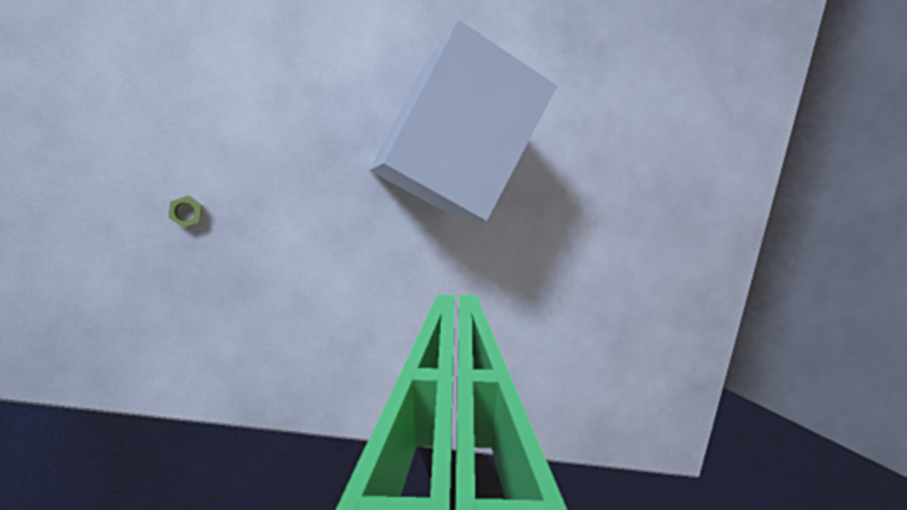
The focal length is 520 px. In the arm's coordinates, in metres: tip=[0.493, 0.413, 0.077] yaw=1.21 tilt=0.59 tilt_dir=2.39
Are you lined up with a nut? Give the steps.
Nut: at (179, 218)
Spot straight below the gripper: (382, 248)
Error right in the image ~ -0.094 m
Error up in the image ~ 0.015 m
Image right, in the arm's axes = (cos(yaw), sin(yaw)) = (cos(1.21), sin(1.21)) = (0.353, 0.936)
Image up, in the arm's axes = (-sin(yaw), cos(yaw)) = (-0.936, 0.353)
Move = error right * image right + error up * image up = -0.094 * (0.353, 0.936) + 0.015 * (-0.936, 0.353) = (-0.047, -0.083) m
Goal = tip + move = (0.493, 0.413) + (-0.047, -0.083) = (0.446, 0.330) m
Length of the move = sqrt((-0.047)**2 + (-0.083)**2) = 0.095 m
Lined up (within 0.02 m)? 0.095 >= 0.02, so no
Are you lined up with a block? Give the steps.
Block: at (464, 125)
Spot straight below the gripper: (382, 248)
Error right in the image ~ 0.024 m
Error up in the image ~ 0.055 m
Image right, in the arm's axes = (cos(yaw), sin(yaw)) = (cos(1.21), sin(1.21)) = (0.353, 0.936)
Image up, in the arm's axes = (-sin(yaw), cos(yaw)) = (-0.936, 0.353)
Move = error right * image right + error up * image up = 0.024 * (0.353, 0.936) + 0.055 * (-0.936, 0.353) = (-0.043, 0.042) m
Goal = tip + move = (0.493, 0.413) + (-0.043, 0.042) = (0.450, 0.455) m
Length of the move = sqrt((-0.043)**2 + 0.042**2) = 0.060 m
Lined up (within 0.02 m)? 0.060 >= 0.02, so no
